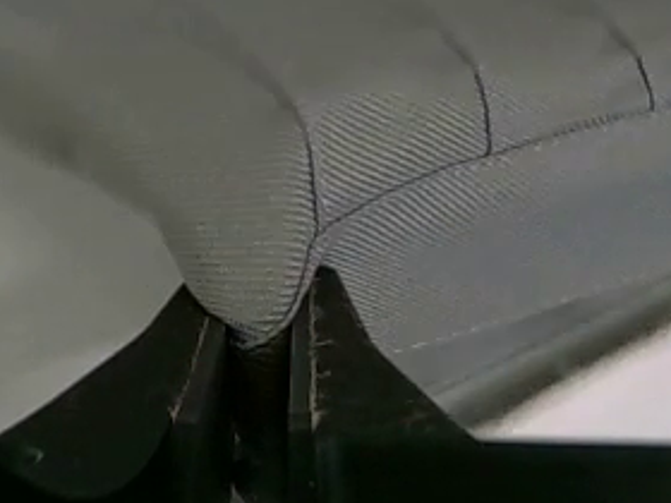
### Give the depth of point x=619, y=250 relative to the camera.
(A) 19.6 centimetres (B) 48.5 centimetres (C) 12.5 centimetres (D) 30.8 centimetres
(A)

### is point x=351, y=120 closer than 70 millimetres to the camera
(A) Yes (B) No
(B)

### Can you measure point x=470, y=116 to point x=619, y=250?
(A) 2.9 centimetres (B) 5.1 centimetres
(B)

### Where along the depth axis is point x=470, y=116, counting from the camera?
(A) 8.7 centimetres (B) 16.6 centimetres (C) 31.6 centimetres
(B)

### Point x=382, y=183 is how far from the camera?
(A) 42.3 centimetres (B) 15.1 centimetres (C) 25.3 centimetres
(B)

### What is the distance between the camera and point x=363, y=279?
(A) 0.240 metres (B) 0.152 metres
(B)

